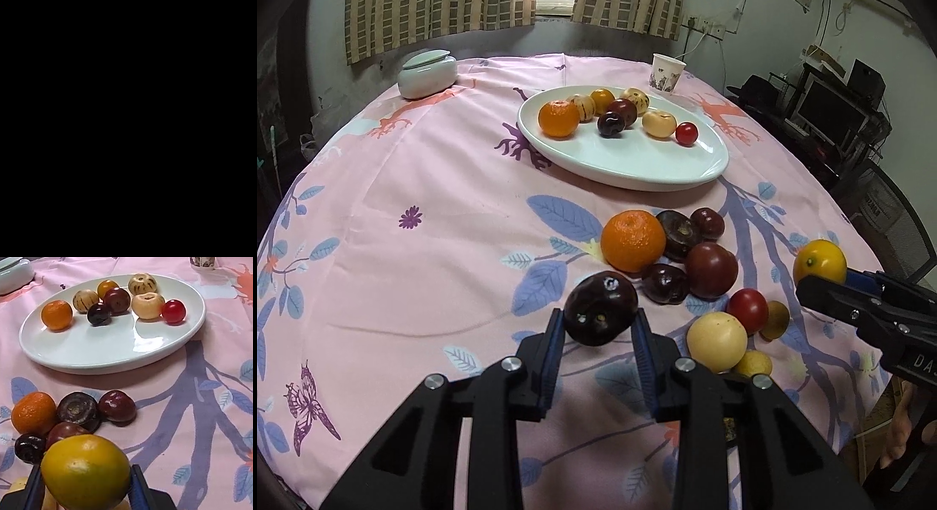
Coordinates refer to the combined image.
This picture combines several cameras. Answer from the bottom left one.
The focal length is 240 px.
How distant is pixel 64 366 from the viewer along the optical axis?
23.9cm

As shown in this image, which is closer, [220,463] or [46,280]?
[220,463]

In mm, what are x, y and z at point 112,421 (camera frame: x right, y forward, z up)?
(-12, 221, -35)

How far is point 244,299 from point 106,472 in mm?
363

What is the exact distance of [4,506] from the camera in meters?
0.075

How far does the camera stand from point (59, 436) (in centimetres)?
17.8

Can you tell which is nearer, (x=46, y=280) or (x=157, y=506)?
(x=157, y=506)

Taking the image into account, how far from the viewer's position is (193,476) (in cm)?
17.1

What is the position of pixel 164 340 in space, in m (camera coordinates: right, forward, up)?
(0.047, 0.293, 0.053)

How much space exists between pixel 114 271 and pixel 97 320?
0.871 ft

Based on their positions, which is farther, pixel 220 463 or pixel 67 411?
pixel 67 411

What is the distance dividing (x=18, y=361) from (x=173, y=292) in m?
0.255

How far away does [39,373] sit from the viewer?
0.937ft

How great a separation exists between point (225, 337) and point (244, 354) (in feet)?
0.123

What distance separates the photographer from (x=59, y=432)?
0.180 metres

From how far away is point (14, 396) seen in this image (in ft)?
0.876

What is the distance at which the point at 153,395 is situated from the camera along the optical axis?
0.781 ft

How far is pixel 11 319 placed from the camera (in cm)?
43.6

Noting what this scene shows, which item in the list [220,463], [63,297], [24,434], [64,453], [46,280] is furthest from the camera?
[46,280]

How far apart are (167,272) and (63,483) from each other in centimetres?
48.6

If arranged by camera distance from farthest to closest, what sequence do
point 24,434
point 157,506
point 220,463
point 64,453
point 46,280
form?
point 46,280, point 24,434, point 220,463, point 64,453, point 157,506

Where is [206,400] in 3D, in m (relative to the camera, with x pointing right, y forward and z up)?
(0.075, 0.221, -0.014)

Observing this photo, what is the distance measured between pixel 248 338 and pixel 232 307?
0.267 feet
